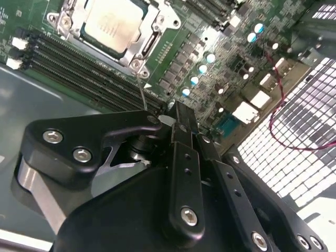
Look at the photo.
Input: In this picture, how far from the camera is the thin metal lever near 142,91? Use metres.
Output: 0.220
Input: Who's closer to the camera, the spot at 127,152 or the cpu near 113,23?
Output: spot at 127,152
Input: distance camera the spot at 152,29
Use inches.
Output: 7.4
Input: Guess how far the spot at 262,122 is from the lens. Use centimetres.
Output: 20.6
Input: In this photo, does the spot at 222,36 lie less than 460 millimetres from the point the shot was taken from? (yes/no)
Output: Yes
